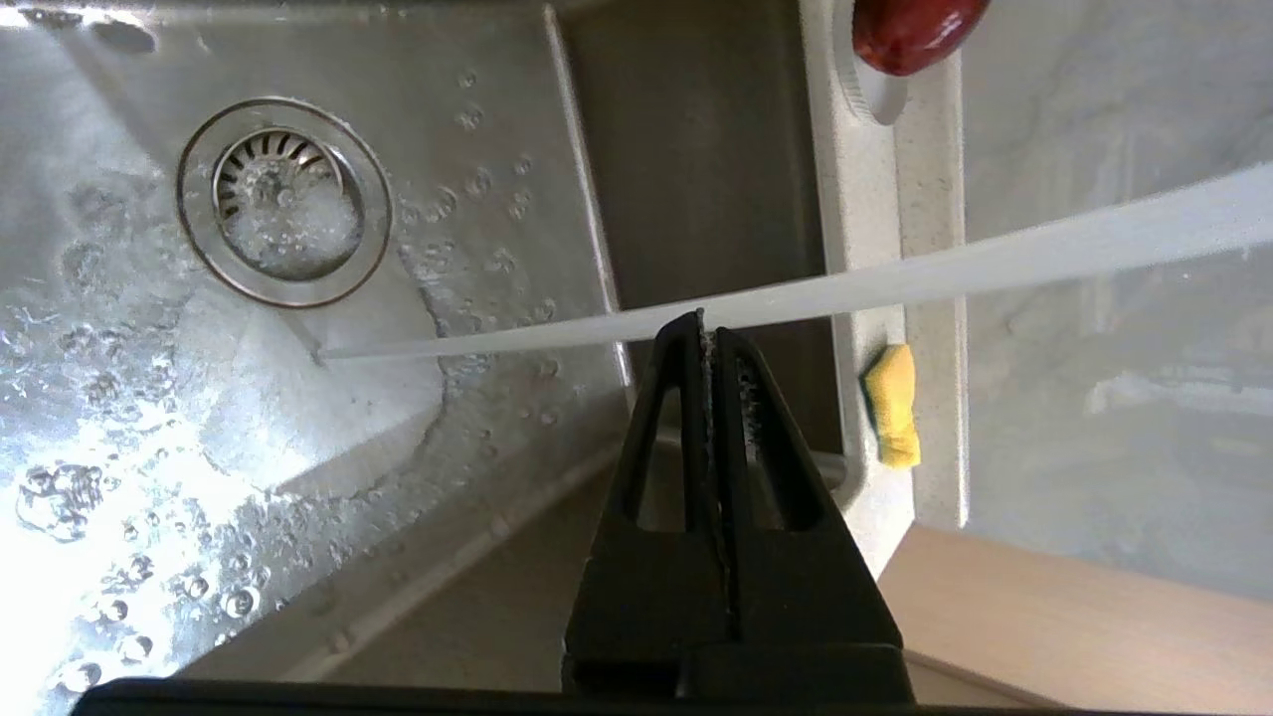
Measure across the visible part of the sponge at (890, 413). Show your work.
Real span ≈ 9.7 cm
Edge pixels: (887, 347), (894, 467)
Span in pixels = √((894 - 887)² + (467 - 347)²) = 120 px
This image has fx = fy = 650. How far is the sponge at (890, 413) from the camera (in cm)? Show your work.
Depth = focal length × real span / span in pixels = 650 × 9.7 / 120 = 52.5 cm
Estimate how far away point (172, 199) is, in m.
0.357
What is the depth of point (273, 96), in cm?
38.9
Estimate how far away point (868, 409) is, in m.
0.505
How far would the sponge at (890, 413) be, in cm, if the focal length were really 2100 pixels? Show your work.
Depth = focal length × real span / span in pixels = 2100 × 9.7 / 120 = 169.8 cm
